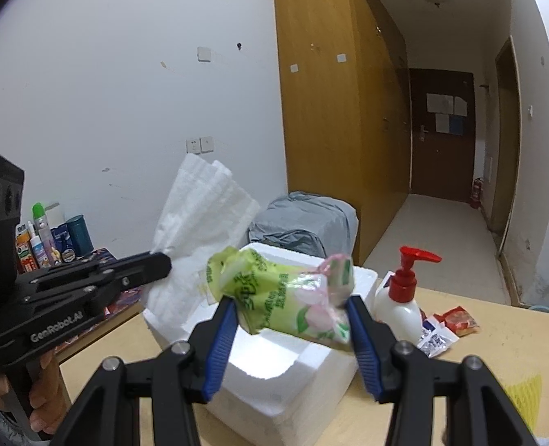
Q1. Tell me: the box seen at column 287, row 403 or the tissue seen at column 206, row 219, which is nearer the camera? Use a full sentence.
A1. Comparing how far the box seen at column 287, row 403 and the tissue seen at column 206, row 219 are from the camera, the nearer is the box.

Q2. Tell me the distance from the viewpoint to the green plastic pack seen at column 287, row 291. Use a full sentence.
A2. Relative to the camera, the green plastic pack seen at column 287, row 291 sits at a depth of 0.1 metres.

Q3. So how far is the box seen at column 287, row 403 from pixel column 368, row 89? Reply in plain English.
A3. Straight-line distance, the box seen at column 287, row 403 to pixel column 368, row 89: 1.9 metres.

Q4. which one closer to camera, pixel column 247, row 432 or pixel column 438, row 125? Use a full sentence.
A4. Of pixel column 438, row 125 and pixel column 247, row 432, the one nearer the lens is pixel column 247, row 432.

